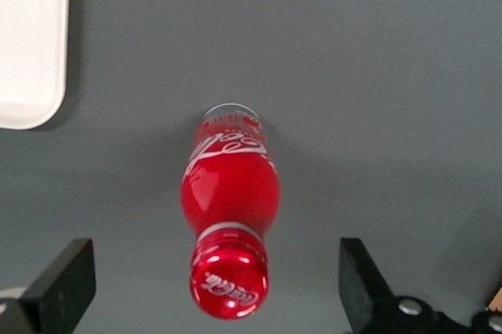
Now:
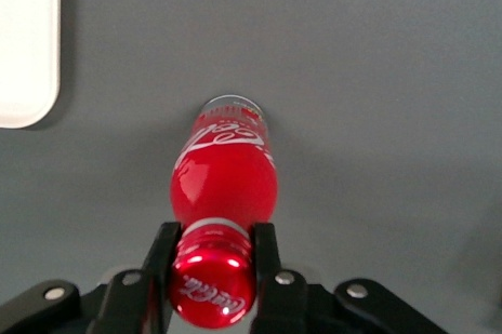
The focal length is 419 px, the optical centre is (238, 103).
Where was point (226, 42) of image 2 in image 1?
[227, 50]
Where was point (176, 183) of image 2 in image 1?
[188, 188]
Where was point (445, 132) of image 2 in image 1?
[433, 139]
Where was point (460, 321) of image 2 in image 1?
hidden
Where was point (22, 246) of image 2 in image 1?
[24, 244]
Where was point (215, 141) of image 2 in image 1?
[224, 150]
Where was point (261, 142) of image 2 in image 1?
[264, 150]
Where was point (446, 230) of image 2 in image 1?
[433, 233]
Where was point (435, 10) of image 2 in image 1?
[426, 23]
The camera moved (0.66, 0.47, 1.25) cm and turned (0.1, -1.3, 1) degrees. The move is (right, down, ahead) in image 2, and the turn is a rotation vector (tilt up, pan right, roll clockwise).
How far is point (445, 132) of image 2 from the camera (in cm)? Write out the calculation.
In image 1: (433, 139)
Lens distortion: small
Without the rotation = (433, 139) rotated by (-0.1, 1.3, -1) degrees = (445, 137)
Disparity in y = 137 - 132 = 5 px, too small to triangulate
Depth by eye ~ 31.0 cm
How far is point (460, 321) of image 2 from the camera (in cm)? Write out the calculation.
In image 1: hidden, so can't triangulate
Depth by eye ~ 34.3 cm
